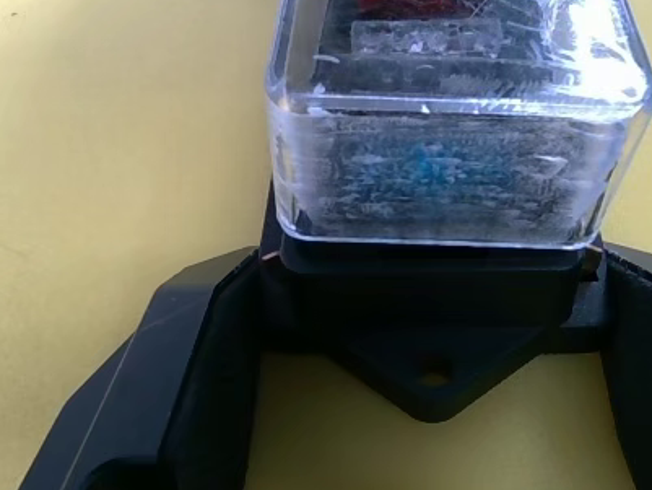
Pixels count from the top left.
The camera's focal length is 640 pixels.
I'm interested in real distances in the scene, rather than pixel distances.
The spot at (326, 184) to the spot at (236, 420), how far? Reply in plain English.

roughly 3.2 cm

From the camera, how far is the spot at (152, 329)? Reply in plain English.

Roughly 7.2 cm from the viewpoint.

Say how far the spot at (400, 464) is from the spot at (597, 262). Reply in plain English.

Best guess: 3.9 cm.

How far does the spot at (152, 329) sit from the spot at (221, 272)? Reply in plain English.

I get 1.5 cm.

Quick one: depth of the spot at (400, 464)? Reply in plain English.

9.1 cm from the camera.

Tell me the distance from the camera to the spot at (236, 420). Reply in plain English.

Depth: 8.2 cm.

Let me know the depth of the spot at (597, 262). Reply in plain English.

The spot at (597, 262) sits about 8.7 cm away.

